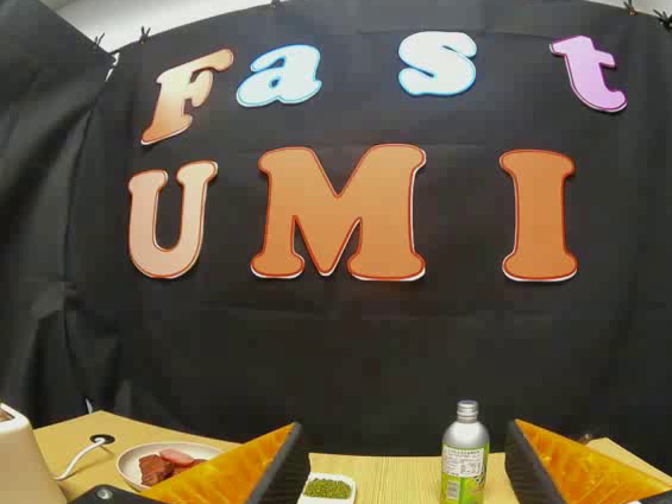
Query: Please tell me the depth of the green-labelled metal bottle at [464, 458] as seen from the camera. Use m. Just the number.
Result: 0.385
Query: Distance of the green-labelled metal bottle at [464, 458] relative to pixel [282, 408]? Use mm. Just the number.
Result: 497
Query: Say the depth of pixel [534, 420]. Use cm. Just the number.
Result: 63.4
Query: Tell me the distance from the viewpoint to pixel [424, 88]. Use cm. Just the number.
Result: 81.2
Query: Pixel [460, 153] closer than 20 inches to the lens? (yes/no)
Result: No.
